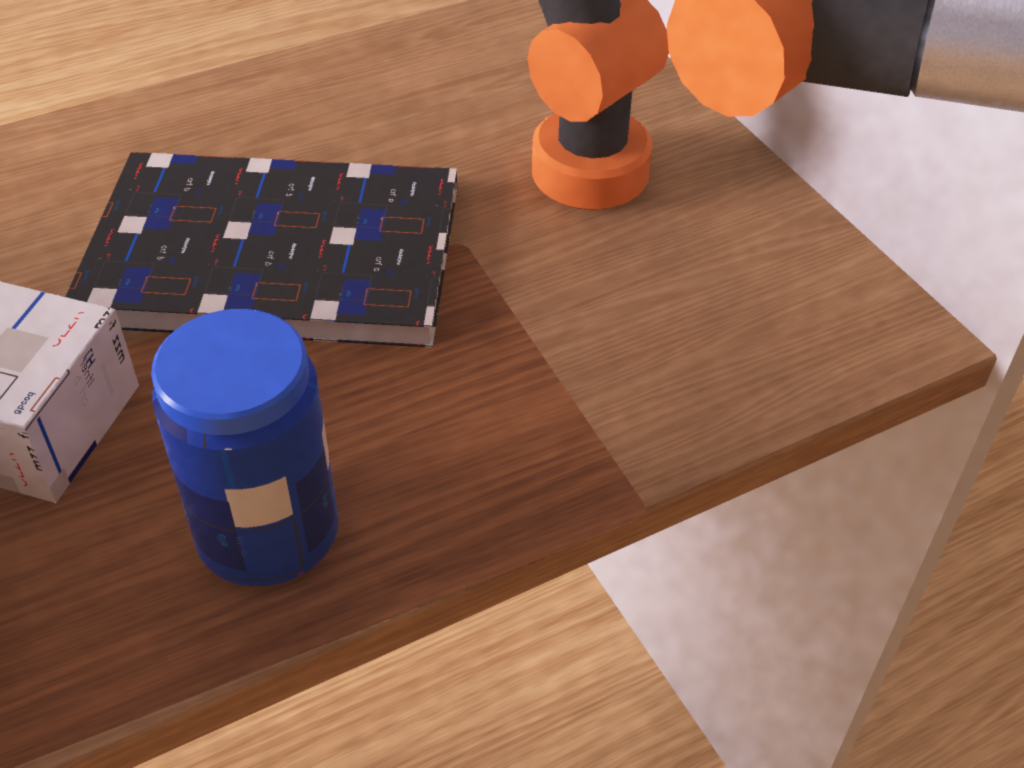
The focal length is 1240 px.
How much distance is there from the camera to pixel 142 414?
0.757 metres

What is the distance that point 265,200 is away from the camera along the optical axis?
2.843 feet

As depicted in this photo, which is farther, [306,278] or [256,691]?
[306,278]

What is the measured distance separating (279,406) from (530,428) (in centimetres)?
20.9

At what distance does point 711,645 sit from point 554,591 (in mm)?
294

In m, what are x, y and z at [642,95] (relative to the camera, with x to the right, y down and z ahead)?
(0.104, -0.230, 0.991)

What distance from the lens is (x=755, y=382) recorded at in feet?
2.563

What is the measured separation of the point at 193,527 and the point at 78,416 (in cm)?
11.5

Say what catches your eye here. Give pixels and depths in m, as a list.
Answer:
- book [274, 245]: 0.835 m

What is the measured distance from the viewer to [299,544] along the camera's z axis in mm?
655

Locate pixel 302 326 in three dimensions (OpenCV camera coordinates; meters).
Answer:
(-0.134, -0.037, 0.794)

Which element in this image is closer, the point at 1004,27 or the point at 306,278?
the point at 1004,27

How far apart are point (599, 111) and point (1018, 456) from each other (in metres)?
1.192

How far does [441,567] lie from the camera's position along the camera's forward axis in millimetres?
684

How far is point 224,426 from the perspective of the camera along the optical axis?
0.576 m

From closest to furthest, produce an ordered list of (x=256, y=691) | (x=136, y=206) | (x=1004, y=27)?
1. (x=1004, y=27)
2. (x=256, y=691)
3. (x=136, y=206)

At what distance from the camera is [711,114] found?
0.975 m

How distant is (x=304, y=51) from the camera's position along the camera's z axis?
1028mm
